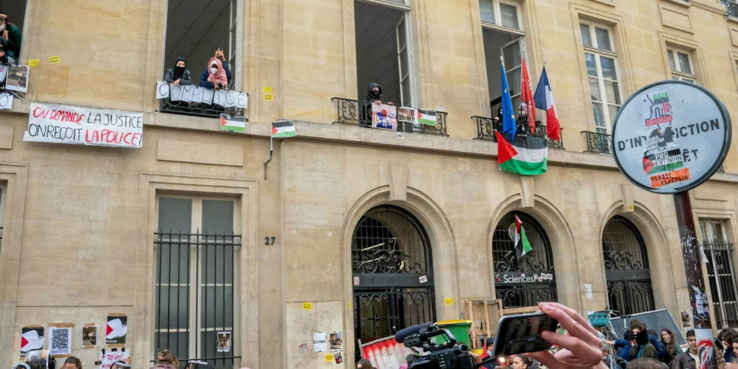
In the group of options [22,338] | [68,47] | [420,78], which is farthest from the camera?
[420,78]

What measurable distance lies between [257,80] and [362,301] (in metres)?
4.45

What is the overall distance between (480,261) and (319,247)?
10.9 ft

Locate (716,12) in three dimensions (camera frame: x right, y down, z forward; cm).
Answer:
(1011, -499, 1707)

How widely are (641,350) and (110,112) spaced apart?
857 centimetres

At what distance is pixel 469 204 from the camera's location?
11455 mm

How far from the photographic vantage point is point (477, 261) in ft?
36.6

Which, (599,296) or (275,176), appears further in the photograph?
(599,296)

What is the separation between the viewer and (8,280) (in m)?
8.07

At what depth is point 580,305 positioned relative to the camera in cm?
1203

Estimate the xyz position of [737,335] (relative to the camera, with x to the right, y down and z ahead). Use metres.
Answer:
(4.39, 1.80, 6.91)

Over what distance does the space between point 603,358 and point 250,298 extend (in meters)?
7.90

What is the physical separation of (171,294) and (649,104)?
301 inches

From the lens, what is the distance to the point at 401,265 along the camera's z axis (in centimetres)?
1108

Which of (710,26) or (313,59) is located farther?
(710,26)

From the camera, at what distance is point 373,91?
11.4 meters

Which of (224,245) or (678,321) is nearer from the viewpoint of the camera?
(224,245)

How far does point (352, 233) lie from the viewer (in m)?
10.4

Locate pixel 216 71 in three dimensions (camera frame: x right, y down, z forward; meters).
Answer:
(-2.68, -1.98, 10.15)

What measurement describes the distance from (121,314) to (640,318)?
32.6 ft

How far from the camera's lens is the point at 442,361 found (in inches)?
96.0

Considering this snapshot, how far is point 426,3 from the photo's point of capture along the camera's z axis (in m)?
12.3

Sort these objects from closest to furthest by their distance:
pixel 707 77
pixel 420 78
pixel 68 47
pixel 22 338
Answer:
pixel 22 338, pixel 68 47, pixel 420 78, pixel 707 77
